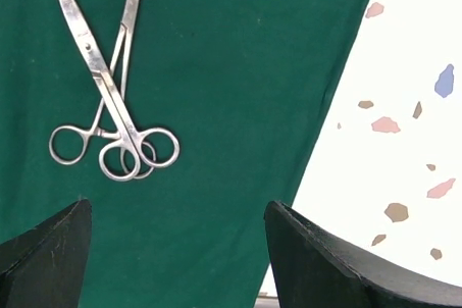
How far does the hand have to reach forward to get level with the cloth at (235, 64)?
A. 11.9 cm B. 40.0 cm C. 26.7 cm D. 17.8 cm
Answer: A
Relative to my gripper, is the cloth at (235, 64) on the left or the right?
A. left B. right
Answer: B
